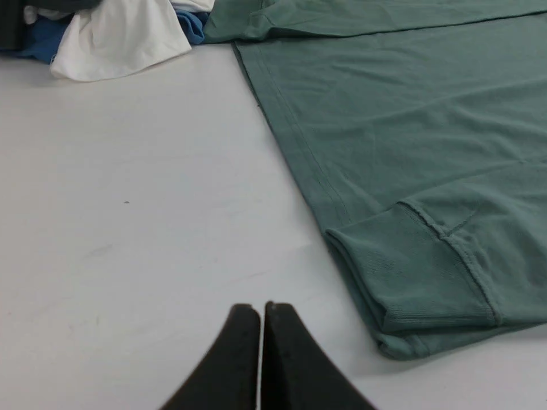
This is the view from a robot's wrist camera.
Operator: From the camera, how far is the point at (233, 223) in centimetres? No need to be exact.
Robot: about 34 cm
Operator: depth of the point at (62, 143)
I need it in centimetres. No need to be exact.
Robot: about 43 cm
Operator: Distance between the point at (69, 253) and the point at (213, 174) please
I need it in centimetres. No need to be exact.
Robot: about 12 cm
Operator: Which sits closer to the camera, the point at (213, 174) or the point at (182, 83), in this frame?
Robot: the point at (213, 174)
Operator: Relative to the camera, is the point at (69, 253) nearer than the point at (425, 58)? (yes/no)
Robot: yes
